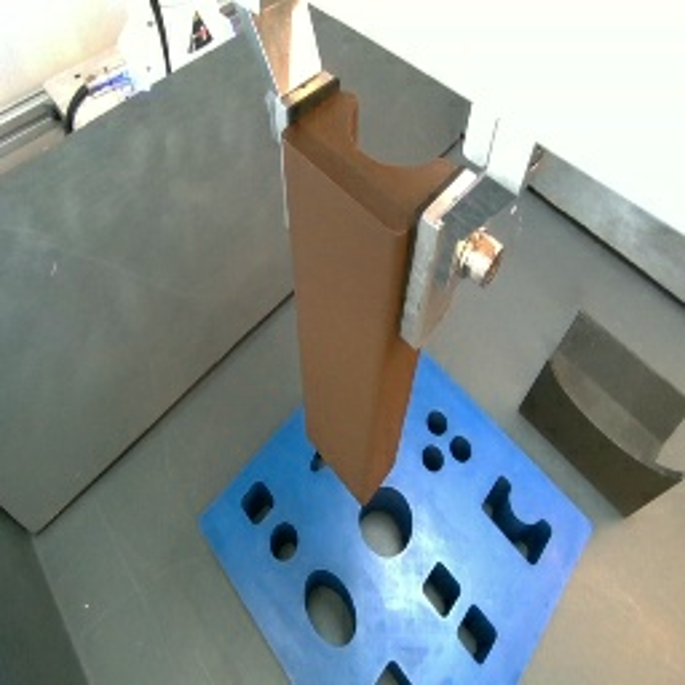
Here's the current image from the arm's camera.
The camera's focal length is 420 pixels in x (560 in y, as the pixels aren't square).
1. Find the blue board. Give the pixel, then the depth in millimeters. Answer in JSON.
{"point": [533, 576], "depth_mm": 313}
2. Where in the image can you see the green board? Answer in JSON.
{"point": null}
